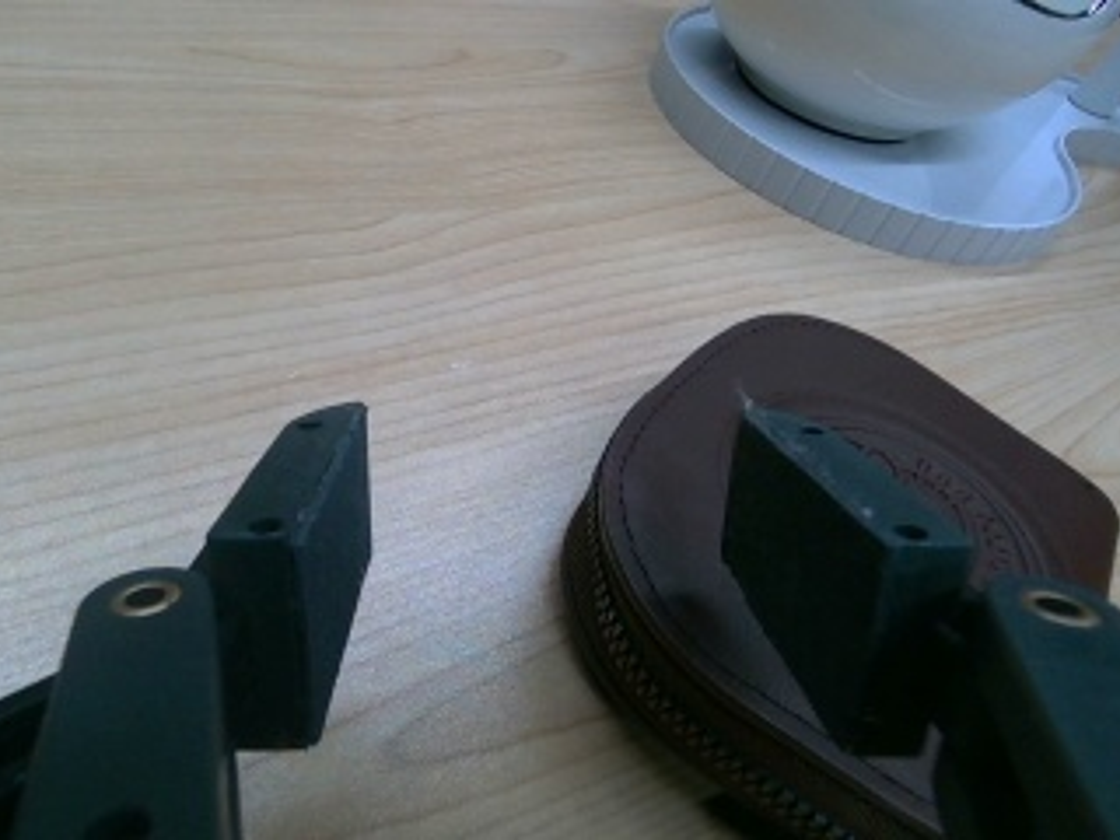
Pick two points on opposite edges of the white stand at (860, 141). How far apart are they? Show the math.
Physical size: about 16.7 cm
Endpoints: (660, 103), (1079, 184)
Size in the image = sqrt((1079 - 660)^2 + (184 - 103)^2) = 427 px
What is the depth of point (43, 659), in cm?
11.5
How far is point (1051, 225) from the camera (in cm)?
25.9
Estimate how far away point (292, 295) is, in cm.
17.8
